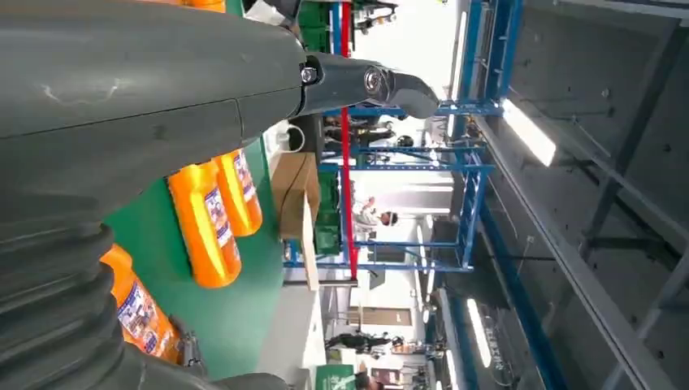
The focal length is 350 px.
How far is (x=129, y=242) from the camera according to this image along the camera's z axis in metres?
0.434
